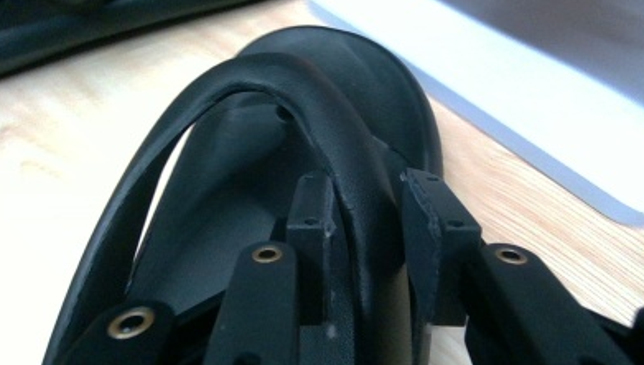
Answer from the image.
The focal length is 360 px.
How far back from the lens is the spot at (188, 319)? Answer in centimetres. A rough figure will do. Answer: 6 centimetres, roughly.
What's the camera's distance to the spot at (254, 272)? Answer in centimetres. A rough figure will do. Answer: 7 centimetres.
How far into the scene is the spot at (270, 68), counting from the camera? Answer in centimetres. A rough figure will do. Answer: Its depth is about 12 centimetres.
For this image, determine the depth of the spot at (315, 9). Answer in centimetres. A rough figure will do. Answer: 23 centimetres, roughly.
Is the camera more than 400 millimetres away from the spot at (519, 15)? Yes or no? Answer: No.
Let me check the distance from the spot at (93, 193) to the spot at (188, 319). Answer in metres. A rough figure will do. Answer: Just about 0.14 metres.
